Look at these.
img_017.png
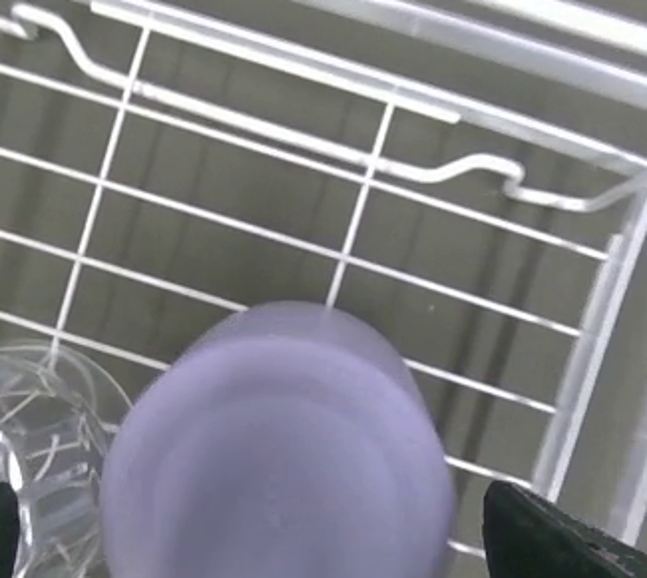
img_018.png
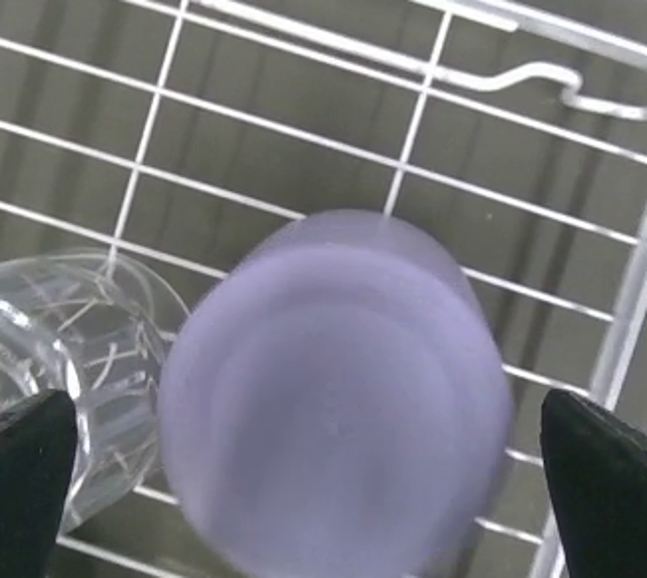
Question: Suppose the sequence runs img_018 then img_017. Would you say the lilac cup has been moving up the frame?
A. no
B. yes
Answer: A

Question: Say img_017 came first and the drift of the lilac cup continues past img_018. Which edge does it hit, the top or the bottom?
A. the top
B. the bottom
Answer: A

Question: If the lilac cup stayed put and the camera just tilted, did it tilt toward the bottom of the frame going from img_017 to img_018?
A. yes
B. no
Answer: A

